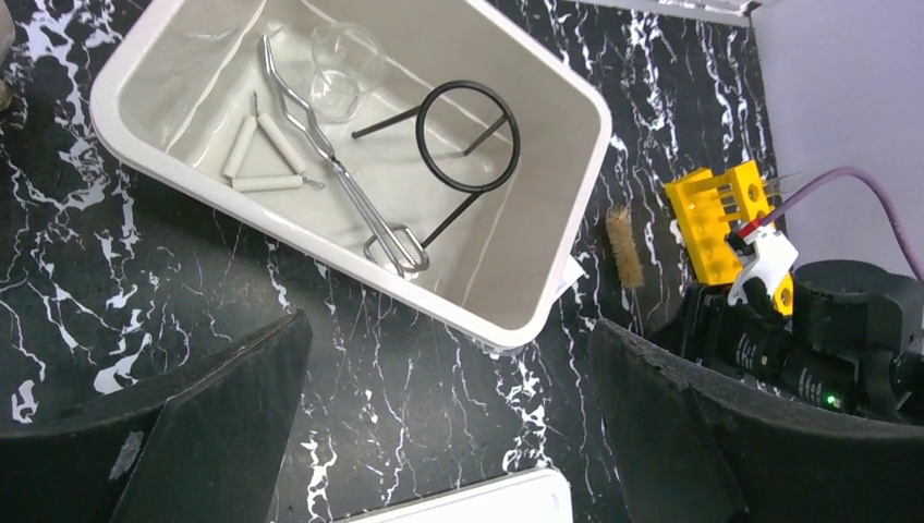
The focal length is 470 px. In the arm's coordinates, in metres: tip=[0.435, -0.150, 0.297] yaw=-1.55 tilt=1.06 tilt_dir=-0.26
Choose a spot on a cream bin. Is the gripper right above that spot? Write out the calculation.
Cream bin: pixel (165, 163)
Going straight down, the gripper lands at: (305, 320)
Offset right in the picture ~ -0.094 m
Offset up in the picture ~ 0.079 m
Picture right, in the arm's axes = (cos(yaw), sin(yaw)) = (cos(-1.55), sin(-1.55)) = (0.021, -1.000)
Picture up, in the arm's axes = (-sin(yaw), cos(yaw)) = (1.000, 0.021)
Move = offset right * picture right + offset up * picture up = -0.094 * (0.021, -1.000) + 0.079 * (1.000, 0.021) = (0.077, 0.096) m
Goal = tip + move = (0.435, -0.150) + (0.077, 0.096) = (0.512, -0.054) m
Distance to move = sqrt(0.077**2 + 0.096**2) = 0.123 m
Lined up (within 0.02 m)? 0.123 >= 0.02, so no
